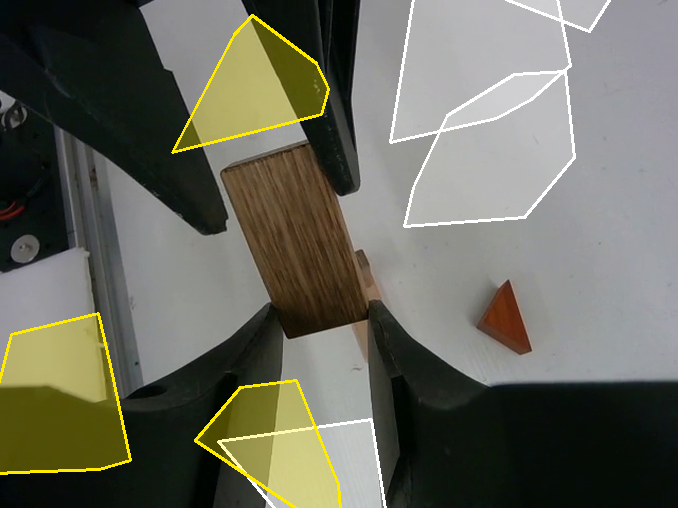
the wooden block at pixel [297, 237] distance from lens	0.13 m
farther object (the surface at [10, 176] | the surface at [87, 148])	The surface at [87, 148]
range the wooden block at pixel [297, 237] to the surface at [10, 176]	0.42 m
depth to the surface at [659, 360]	0.33 m
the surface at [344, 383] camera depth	0.35 m
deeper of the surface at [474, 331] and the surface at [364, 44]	The surface at [364, 44]
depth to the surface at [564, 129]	0.41 m
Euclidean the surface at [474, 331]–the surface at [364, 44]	0.33 m
